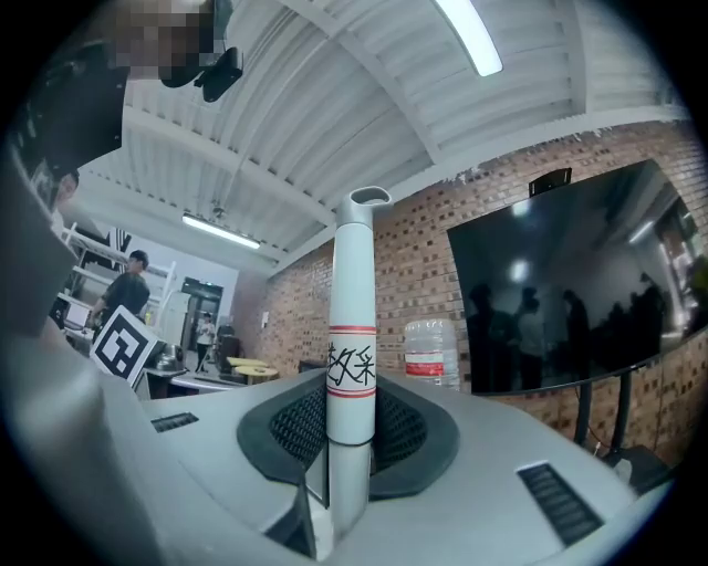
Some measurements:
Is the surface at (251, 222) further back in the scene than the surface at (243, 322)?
no
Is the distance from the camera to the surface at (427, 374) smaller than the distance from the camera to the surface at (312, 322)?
yes
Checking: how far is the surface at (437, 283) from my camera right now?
It's 3.6 ft away.
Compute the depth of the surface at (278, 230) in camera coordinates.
Roughly 8.9 ft from the viewpoint.
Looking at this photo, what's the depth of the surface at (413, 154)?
It's roughly 4.8 ft from the lens.
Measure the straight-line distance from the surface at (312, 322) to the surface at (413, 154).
About 7.2 ft.
